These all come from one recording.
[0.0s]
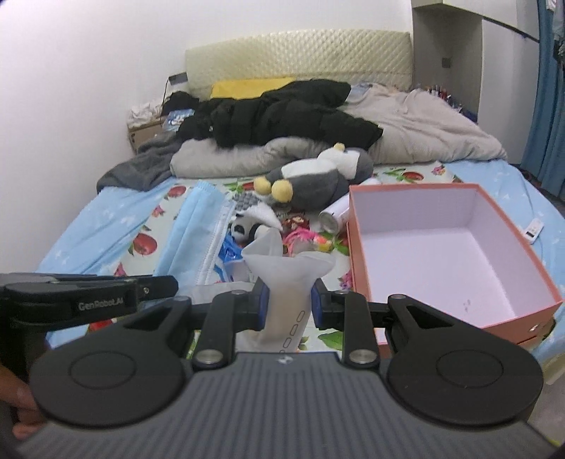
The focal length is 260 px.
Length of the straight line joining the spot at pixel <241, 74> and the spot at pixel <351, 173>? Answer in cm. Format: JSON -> {"answer_cm": 163.5}
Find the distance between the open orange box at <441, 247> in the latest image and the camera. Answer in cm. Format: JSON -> {"answer_cm": 48.4}
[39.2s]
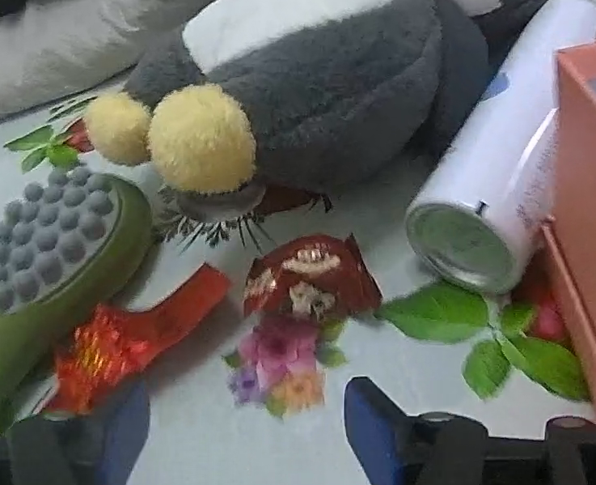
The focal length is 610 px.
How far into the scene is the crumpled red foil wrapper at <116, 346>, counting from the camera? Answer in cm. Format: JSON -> {"answer_cm": 27.9}
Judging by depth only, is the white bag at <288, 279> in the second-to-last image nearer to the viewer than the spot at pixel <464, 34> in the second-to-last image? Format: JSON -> {"answer": true}
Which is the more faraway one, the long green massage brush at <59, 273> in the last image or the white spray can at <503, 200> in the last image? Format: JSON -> {"answer": "long green massage brush"}
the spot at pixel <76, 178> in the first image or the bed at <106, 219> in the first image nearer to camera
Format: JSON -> {"answer": "bed at <106, 219> in the first image"}
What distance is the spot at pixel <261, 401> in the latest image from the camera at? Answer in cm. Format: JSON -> {"answer_cm": 26.7}
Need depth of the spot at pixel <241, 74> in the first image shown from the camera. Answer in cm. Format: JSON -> {"answer_cm": 180.7}
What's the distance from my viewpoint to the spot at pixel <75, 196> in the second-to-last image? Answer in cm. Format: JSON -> {"answer_cm": 123.2}
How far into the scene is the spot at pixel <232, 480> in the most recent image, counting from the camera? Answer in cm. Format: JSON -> {"answer_cm": 24.5}
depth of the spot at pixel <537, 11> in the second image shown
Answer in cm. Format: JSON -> {"answer_cm": 33.5}
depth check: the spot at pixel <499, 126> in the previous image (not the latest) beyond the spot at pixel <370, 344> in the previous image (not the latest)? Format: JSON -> {"answer": true}
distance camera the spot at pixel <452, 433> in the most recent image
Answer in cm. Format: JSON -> {"answer_cm": 9.8}
